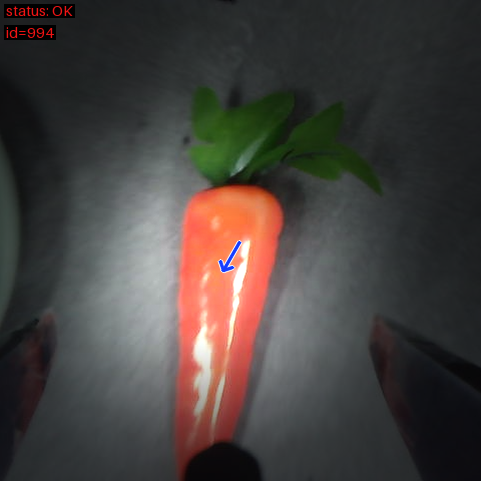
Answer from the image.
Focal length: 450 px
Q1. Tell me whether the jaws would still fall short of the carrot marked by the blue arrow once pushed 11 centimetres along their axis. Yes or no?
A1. no

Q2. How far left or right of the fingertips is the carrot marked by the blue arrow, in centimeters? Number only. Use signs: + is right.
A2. 0.4

